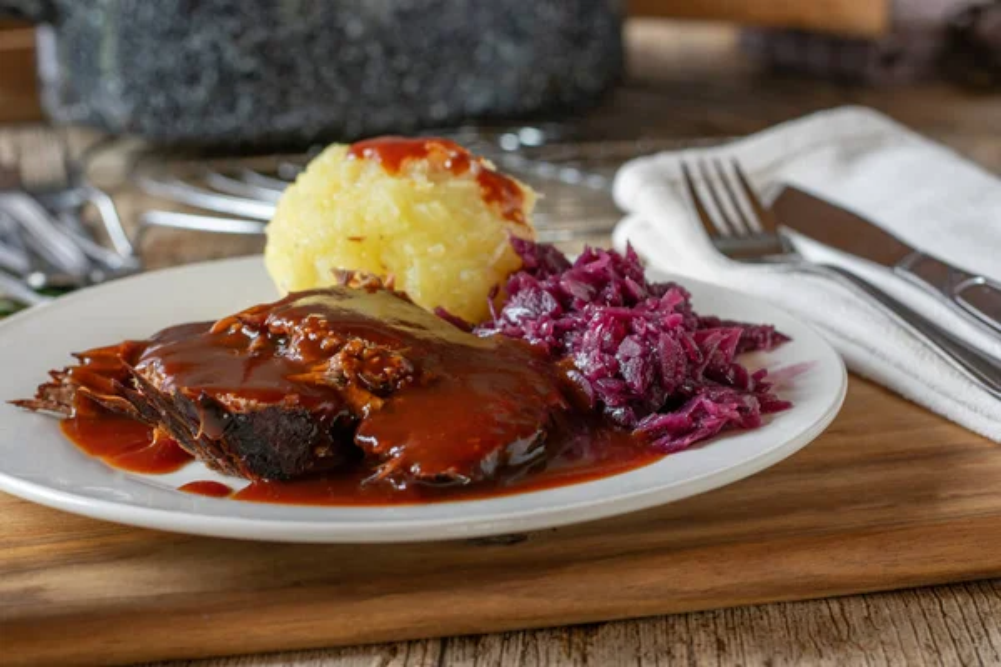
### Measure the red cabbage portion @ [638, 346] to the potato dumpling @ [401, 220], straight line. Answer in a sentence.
The red cabbage portion @ [638, 346] and the potato dumpling @ [401, 220] sit about 11.3cm from each other.

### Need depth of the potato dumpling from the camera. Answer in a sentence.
From where the picture was taken, the potato dumpling is about 62.2cm away.

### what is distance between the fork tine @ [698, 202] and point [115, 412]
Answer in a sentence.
The actual distance between the fork tine @ [698, 202] and point [115, 412] is close to 26.6cm.

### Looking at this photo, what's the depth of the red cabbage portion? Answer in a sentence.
The camera sees the red cabbage portion at a depth of 54.1cm.

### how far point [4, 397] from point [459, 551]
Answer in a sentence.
The 3D distance between point [4, 397] and point [459, 551] comes to 14.2cm.

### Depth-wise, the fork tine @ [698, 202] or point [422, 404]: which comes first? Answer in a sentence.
Between the fork tine @ [698, 202] and point [422, 404], the one more in the foreground is point [422, 404].

